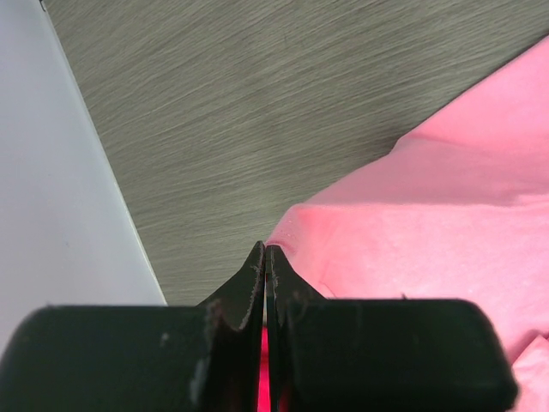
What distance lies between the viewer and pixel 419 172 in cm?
26.6

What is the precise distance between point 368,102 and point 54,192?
374mm

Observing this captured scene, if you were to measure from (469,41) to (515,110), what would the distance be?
0.057m

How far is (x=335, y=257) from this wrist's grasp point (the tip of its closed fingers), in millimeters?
173

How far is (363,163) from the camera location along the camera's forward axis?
28.8 cm

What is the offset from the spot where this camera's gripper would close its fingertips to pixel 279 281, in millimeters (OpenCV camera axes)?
(5, 3, -51)

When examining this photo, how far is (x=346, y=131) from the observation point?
0.285 m

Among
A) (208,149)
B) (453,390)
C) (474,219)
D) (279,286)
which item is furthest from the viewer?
(208,149)

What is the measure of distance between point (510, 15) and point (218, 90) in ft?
0.770

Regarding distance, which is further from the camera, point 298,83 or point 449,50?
point 298,83

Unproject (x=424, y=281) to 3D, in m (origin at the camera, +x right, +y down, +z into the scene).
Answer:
(0.128, 0.064, 0.288)

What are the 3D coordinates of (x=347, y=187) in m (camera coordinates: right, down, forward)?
(0.063, -0.018, 0.294)

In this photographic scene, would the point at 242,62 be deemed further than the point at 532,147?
Yes

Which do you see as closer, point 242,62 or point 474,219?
point 474,219

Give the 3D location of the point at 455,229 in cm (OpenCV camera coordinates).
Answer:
(14.2, 1.7, 26.5)

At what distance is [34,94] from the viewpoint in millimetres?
406

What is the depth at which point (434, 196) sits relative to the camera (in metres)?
0.263

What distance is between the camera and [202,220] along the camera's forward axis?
381mm

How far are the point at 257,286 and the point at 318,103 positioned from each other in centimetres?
22.6

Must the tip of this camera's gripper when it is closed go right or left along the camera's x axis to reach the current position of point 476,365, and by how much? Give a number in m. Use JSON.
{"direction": "right", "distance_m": 0.022}

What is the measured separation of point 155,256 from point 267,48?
11.26 inches

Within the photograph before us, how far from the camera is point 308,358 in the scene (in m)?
0.032

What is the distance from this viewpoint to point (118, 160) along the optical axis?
40.8cm

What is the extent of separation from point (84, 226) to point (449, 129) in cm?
42.1

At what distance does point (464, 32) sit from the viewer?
0.759 ft

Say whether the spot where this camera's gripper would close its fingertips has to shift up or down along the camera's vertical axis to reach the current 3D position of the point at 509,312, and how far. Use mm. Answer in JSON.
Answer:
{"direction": "down", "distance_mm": 66}

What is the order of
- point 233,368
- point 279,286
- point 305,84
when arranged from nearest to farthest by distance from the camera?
point 233,368 < point 279,286 < point 305,84
